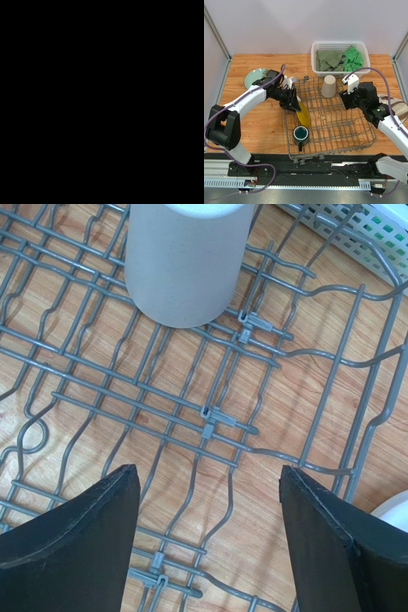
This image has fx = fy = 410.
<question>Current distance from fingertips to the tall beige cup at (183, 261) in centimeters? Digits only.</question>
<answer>13.7</answer>
